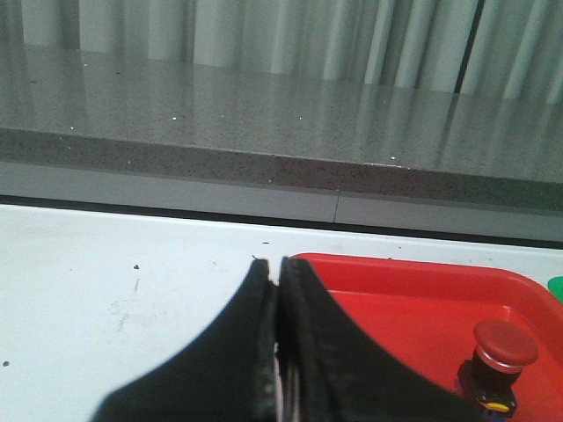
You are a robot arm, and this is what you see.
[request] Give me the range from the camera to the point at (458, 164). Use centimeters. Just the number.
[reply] 55.1
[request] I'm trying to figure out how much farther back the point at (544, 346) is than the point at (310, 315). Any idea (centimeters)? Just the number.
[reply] 29.5
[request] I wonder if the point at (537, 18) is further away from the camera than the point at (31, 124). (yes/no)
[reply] Yes.
